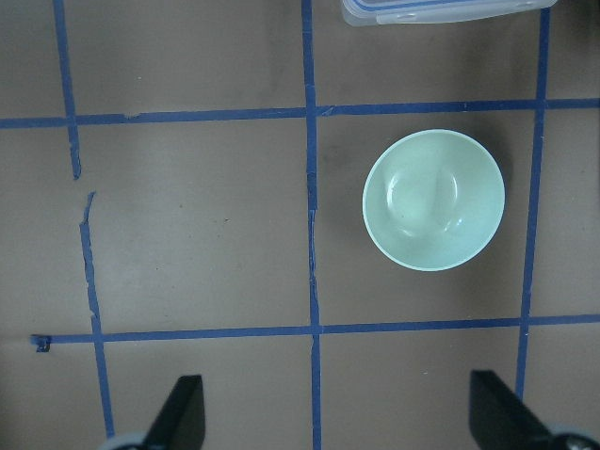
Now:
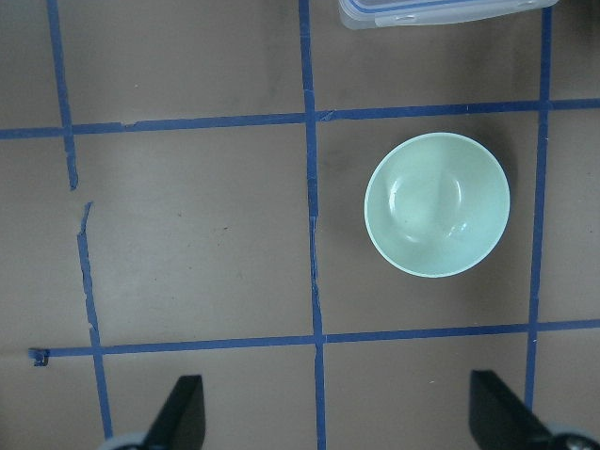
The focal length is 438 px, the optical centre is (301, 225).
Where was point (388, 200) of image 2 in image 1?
[386, 194]
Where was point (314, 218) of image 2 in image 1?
[313, 211]
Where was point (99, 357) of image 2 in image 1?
[100, 344]
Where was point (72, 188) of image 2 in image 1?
[76, 178]
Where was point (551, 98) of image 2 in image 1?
[548, 97]
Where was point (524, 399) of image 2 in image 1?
[517, 393]
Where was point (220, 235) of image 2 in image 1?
[221, 227]
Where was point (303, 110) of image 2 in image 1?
[304, 105]
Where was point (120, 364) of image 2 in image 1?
[120, 352]
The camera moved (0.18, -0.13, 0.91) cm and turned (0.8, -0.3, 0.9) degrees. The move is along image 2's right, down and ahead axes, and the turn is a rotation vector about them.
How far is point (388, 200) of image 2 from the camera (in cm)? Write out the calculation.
Match in image 1: (386, 194)
Lens distortion: small
Without the rotation = (386, 194) rotated by (-0.8, 0.3, -0.9) degrees = (388, 199)
Shift in y = 199 - 200 = -1 px, too small to triangulate
Estimated depth ≈ 45.2 cm
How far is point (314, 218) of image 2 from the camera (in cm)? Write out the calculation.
Match in image 1: (313, 211)
Lens distortion: small
Without the rotation = (313, 211) rotated by (-0.8, 0.3, -0.9) degrees = (315, 217)
Shift in x = 315 - 314 = 1 px, too small to triangulate
Estimated depth ≈ 46.1 cm
